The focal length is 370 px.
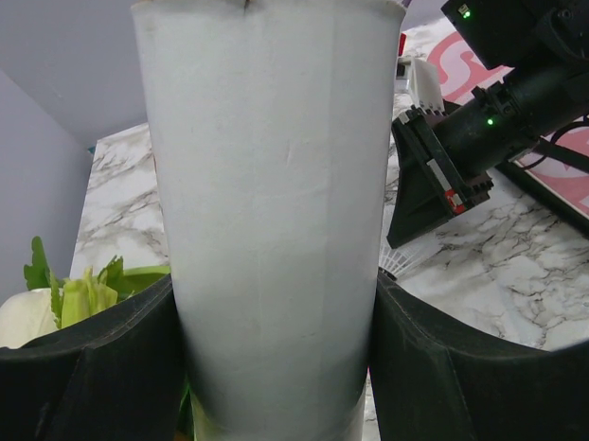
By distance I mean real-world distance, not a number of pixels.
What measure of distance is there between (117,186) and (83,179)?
119 millimetres

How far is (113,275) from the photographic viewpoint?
1.177ft

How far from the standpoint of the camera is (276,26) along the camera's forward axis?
0.066 m

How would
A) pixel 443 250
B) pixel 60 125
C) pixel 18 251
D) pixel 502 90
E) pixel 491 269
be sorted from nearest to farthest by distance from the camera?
pixel 502 90
pixel 491 269
pixel 443 250
pixel 18 251
pixel 60 125

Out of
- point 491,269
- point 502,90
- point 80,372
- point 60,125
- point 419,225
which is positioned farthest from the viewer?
point 60,125

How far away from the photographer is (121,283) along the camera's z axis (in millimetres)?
378

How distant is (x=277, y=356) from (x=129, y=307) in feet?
0.138

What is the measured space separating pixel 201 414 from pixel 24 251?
521mm

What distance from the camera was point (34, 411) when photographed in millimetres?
56

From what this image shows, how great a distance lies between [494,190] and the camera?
0.411 meters

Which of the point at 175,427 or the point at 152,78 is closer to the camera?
the point at 152,78

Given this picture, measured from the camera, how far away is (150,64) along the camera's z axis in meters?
0.077

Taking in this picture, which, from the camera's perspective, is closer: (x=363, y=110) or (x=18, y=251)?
(x=363, y=110)

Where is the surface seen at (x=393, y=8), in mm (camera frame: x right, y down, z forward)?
(20, -43, 75)

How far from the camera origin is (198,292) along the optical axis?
8.9 centimetres

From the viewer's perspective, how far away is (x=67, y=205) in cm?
60.5

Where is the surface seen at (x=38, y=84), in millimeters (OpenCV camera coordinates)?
(-408, -216, 589)

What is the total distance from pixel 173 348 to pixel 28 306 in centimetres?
24.1

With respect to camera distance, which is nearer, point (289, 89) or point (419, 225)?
point (289, 89)

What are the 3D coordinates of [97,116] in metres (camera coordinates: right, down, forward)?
(-0.349, -0.183, 0.654)

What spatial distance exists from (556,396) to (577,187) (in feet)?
1.334

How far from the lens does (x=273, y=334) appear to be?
0.087 m

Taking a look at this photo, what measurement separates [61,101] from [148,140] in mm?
153
